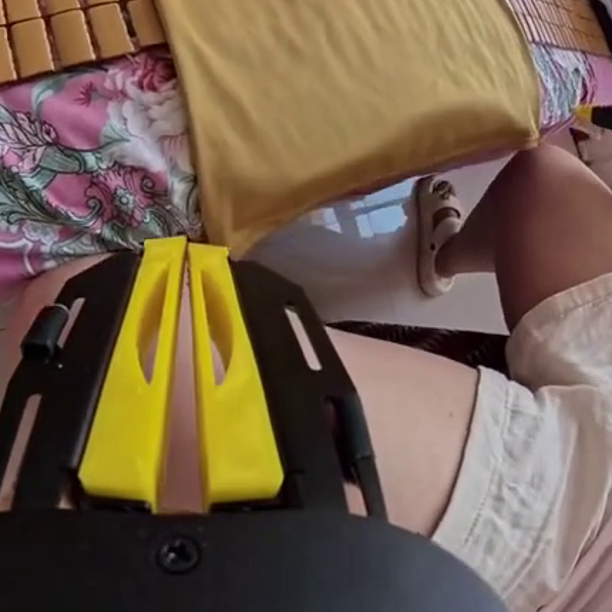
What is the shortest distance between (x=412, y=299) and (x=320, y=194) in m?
0.916

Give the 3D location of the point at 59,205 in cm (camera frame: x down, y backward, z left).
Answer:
(-6.1, -21.3, 15.4)

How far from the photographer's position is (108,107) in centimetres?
21.6

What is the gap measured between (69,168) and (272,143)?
0.149 metres

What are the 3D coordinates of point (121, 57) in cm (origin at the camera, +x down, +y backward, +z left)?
(-16.8, -21.5, 11.8)

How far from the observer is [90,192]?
0.222 m

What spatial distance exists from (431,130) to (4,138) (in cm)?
38.1

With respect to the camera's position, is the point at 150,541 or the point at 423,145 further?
the point at 423,145

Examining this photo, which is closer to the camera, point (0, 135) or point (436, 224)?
point (0, 135)

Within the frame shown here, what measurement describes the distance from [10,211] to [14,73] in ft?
0.312

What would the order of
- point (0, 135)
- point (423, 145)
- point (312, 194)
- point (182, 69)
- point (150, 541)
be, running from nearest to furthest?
point (150, 541) < point (0, 135) < point (182, 69) < point (312, 194) < point (423, 145)

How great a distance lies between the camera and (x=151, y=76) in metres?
0.226

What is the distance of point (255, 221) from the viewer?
30.0 cm

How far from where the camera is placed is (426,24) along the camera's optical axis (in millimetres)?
367

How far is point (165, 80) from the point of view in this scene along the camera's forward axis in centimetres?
23.2

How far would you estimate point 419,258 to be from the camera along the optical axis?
3.817 feet

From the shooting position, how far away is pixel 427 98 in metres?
0.363

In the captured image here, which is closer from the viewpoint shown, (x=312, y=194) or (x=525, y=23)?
(x=312, y=194)

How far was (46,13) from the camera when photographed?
7.26 inches

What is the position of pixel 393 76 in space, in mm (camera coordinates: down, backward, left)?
(-208, -339, -93)

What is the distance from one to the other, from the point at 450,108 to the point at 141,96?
0.315 meters

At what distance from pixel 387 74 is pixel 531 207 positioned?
326 millimetres

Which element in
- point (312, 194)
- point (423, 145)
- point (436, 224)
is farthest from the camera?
point (436, 224)
